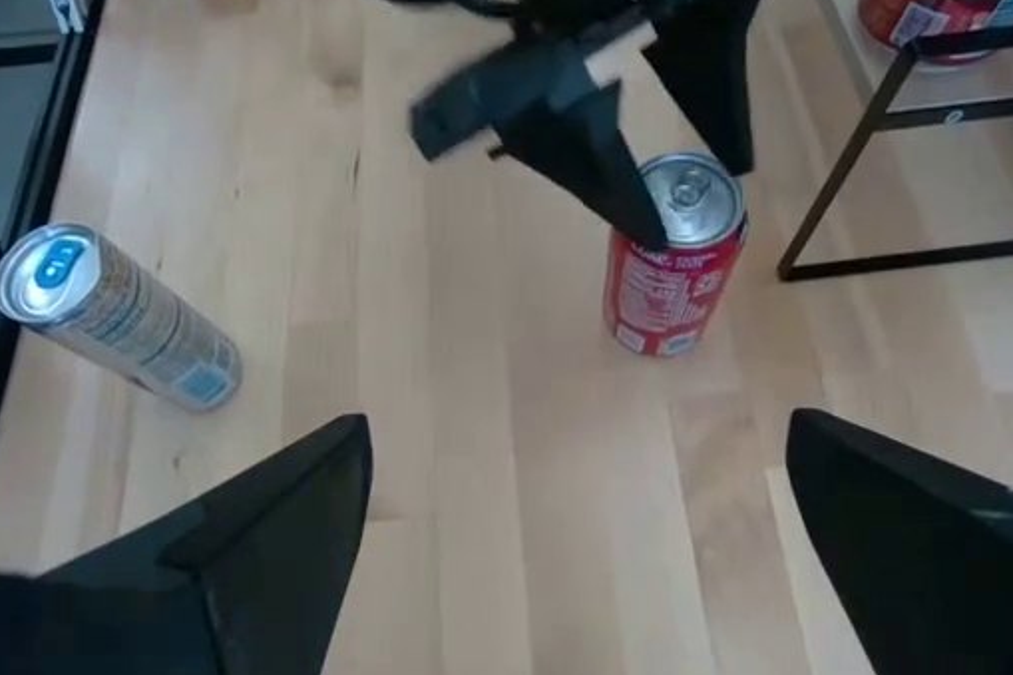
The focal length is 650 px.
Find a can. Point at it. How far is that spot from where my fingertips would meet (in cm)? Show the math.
Where the fingertips would meet: at (579, 454), depth ≈ 10.9 cm
Can: at (74, 291), depth ≈ 28.6 cm
Ahead = object depth - fingertip depth = 28.6 - 10.9 = 17.7 cm
Right of the fingertips ≈ -20.7 cm
Down from the fingertips ≈ -4.2 cm
Distance = sqrt(ahead^2 + right^2 + down^2) = sqrt(17.7^2 + (-20.7)^2 + (-4.2)^2) = 27.6 cm
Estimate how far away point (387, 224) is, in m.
0.453
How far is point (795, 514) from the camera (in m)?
0.357
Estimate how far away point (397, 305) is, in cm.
42.6
